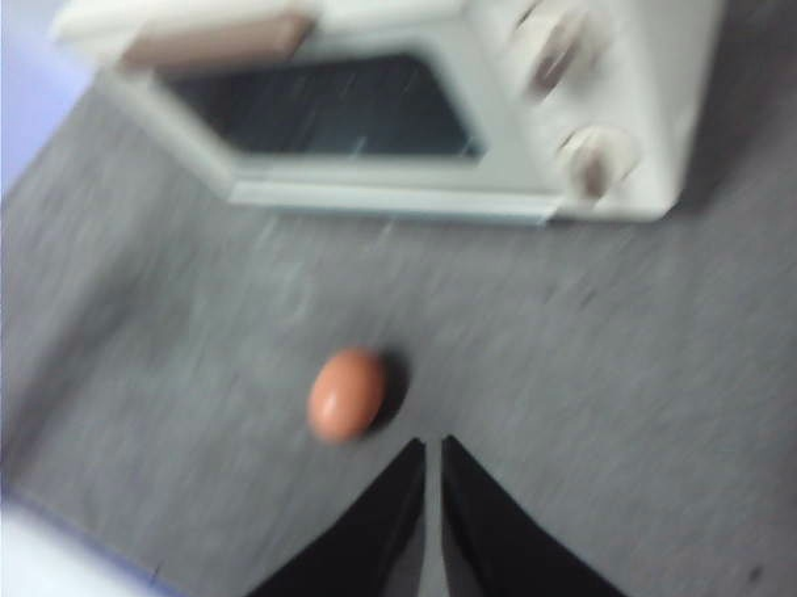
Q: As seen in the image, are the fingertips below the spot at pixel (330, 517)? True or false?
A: false
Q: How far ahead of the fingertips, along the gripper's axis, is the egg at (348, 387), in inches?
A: 8.2in
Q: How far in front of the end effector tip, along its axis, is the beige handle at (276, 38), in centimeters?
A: 20.0cm
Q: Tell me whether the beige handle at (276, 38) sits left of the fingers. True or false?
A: true
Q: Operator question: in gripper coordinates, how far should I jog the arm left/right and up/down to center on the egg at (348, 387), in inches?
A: 1.9in to the left, 3.8in down
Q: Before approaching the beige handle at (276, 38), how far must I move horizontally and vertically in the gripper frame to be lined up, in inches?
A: 2.8in to the left, 3.6in up
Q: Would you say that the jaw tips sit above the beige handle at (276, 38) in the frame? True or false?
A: false
